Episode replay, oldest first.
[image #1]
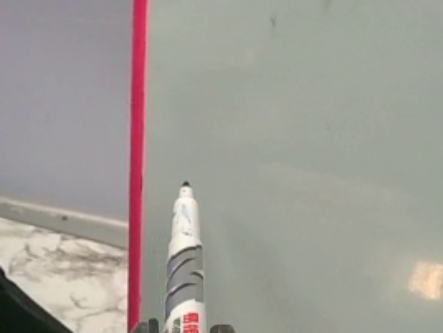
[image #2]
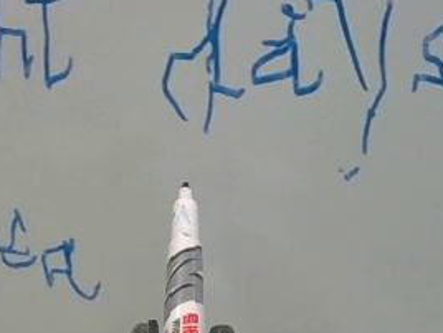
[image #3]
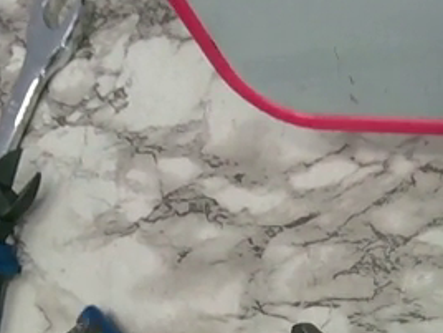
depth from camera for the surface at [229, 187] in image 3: About 9.3 in.
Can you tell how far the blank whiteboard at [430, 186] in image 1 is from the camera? Its depth is about 7.4 in.
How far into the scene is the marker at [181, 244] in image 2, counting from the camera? I'd estimate 6.8 in.
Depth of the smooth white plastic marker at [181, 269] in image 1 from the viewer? Estimated at 6.5 in.
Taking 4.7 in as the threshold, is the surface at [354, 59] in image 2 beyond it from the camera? yes
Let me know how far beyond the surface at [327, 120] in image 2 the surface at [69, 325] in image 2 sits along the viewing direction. 1.5 in more distance.
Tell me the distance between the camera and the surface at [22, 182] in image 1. Estimated at 32.2 in.
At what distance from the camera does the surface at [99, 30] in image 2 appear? Its depth is about 9.2 in.
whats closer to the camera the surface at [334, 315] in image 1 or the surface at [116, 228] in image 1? The surface at [334, 315] in image 1 is closer to the camera.
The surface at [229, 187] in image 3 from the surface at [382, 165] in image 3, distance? They're about 2.4 in apart.
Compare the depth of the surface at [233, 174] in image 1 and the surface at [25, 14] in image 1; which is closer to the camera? Should be the surface at [233, 174] in image 1.
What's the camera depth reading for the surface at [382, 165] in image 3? I'd estimate 7.8 in.
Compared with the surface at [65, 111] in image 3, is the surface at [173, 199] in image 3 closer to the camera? yes
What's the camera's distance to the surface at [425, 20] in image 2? I'd say 8.2 in.
